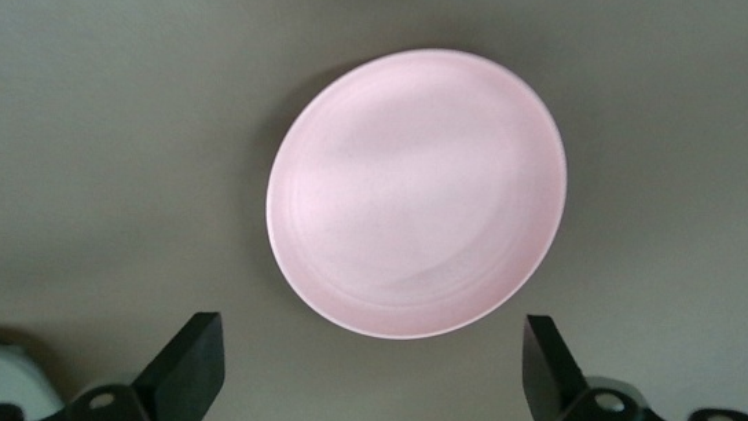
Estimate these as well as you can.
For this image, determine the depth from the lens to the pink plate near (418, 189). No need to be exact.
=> 14 inches
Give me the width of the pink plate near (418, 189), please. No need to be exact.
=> 8 inches
